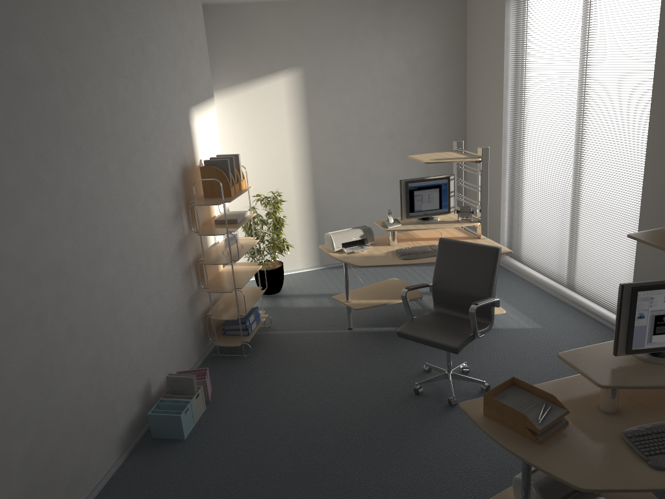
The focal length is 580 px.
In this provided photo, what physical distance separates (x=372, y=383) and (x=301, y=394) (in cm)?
55

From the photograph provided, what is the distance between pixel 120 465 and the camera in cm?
374

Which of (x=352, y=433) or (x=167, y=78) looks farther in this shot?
(x=167, y=78)

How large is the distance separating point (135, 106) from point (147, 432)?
2282 mm

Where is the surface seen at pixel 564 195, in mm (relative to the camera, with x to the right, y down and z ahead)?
(2200, -515, 5474)

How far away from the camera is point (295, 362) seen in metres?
4.85

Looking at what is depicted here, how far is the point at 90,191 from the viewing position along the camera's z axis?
3493 mm

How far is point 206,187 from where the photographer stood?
474 centimetres

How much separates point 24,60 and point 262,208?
3720mm

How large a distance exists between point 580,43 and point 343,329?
3.26 meters

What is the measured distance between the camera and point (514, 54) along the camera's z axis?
5.99 m

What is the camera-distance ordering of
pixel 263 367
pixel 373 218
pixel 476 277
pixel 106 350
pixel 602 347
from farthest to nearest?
1. pixel 373 218
2. pixel 263 367
3. pixel 476 277
4. pixel 106 350
5. pixel 602 347

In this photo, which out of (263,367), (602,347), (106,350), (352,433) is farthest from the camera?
(263,367)

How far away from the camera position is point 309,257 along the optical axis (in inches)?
271

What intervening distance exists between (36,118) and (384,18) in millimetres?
4324

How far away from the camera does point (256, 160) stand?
6.39 metres

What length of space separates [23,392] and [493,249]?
304 cm

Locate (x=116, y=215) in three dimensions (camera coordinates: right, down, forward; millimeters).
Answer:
(-1410, -223, 3761)

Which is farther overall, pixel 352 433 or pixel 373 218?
pixel 373 218

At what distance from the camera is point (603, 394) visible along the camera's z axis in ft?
8.84

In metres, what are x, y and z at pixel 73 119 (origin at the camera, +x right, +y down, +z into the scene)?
(-1.50, -0.75, 3.33)

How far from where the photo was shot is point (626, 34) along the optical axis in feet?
14.6

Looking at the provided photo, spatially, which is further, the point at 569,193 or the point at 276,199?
the point at 276,199
